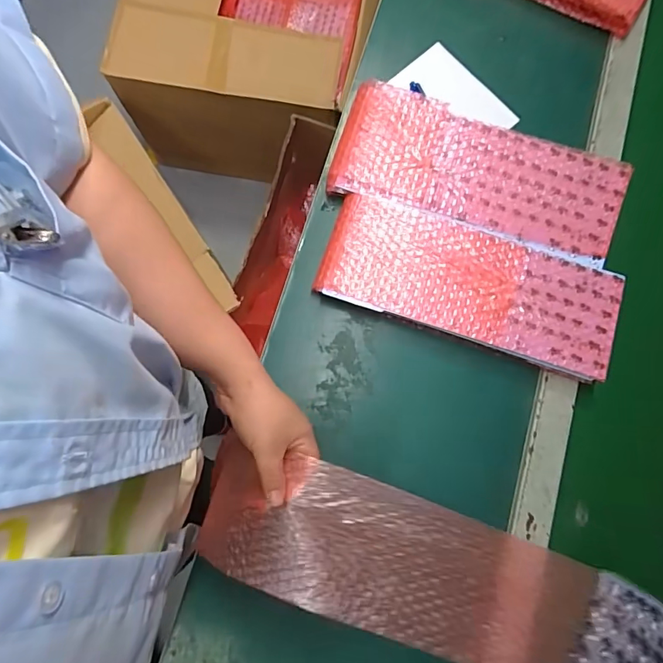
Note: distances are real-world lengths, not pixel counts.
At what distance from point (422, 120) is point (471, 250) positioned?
15.6cm

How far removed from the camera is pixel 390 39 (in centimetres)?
59.9

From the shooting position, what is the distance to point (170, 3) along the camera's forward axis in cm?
102.0

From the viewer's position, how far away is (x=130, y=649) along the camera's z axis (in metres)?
0.23

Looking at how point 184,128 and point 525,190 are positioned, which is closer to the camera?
point 525,190

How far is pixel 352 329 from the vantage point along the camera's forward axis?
501mm

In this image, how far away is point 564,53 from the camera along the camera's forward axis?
579 millimetres

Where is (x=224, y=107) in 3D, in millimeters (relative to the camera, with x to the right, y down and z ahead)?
(-244, -510, 1021)

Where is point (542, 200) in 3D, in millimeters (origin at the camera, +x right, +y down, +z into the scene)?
(236, -147, 501)

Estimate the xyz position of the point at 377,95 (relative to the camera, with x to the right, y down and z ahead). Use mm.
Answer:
(52, -267, 507)

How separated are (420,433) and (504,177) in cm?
31.0

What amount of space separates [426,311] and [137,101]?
0.95 metres

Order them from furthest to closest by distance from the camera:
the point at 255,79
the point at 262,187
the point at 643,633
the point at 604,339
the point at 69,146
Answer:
the point at 262,187
the point at 255,79
the point at 604,339
the point at 643,633
the point at 69,146

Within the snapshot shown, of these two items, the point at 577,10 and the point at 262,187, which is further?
the point at 262,187

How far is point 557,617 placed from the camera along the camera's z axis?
40.3 centimetres

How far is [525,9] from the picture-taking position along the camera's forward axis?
0.59 metres

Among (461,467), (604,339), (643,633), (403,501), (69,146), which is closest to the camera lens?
(69,146)

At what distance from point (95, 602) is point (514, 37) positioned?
717mm

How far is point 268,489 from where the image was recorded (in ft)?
1.30

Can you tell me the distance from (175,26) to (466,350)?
40.11 inches

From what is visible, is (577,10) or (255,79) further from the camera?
(255,79)

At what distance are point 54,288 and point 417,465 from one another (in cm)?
45.3

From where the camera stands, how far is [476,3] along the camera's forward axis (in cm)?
58.2
